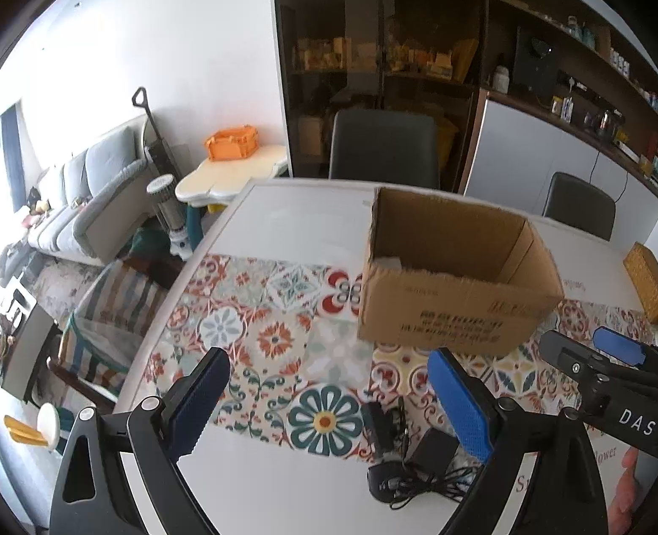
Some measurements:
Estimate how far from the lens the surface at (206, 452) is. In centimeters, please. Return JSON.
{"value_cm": 23.9}
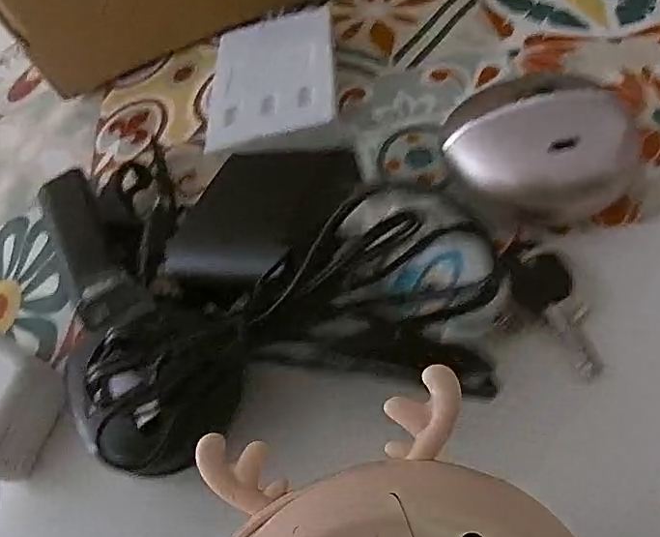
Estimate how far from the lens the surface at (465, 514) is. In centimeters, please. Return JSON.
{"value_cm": 8.0}
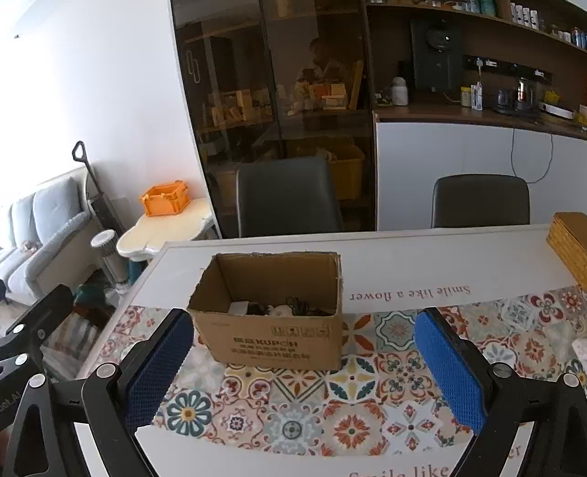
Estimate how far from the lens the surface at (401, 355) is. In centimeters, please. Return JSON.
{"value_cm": 44.6}
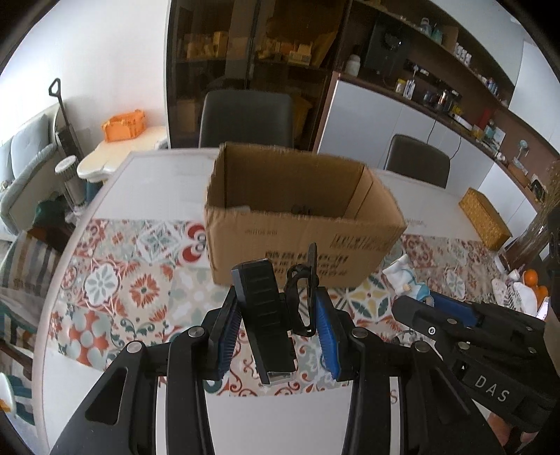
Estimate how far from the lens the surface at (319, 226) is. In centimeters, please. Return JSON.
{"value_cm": 21.3}
